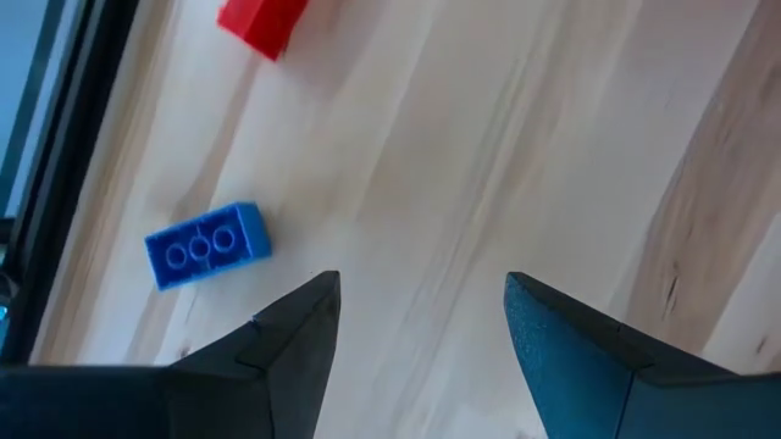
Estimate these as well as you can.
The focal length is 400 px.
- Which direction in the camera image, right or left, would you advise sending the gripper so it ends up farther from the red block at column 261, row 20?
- Right.
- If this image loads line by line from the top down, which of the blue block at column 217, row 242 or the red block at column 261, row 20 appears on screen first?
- The red block.
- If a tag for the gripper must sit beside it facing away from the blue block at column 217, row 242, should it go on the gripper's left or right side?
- Right.
